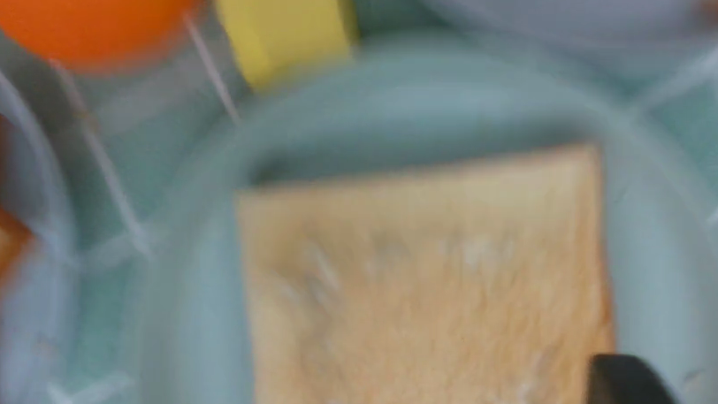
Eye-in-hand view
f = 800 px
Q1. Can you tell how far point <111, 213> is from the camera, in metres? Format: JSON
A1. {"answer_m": 0.277}

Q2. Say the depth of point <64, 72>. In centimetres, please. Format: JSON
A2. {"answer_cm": 28.5}

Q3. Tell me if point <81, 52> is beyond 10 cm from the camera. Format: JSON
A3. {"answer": true}

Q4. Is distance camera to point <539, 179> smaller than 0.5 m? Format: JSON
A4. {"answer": true}

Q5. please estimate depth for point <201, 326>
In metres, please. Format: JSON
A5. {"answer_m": 0.265}

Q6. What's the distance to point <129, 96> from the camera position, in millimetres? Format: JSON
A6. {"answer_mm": 281}

